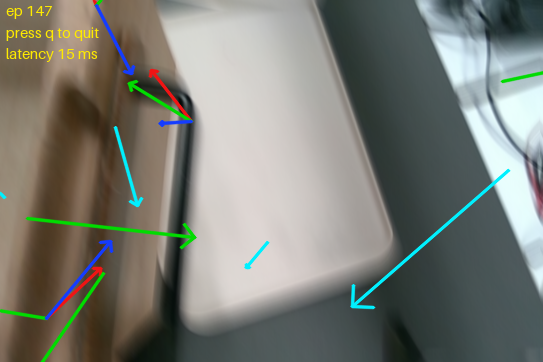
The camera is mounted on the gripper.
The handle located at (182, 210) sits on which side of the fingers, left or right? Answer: Left
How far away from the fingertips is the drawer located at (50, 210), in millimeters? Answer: About 95mm
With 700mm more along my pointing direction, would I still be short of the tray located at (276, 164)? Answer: No
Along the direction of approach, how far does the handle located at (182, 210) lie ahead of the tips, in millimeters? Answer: About 10mm
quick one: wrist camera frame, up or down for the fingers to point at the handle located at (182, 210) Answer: Up
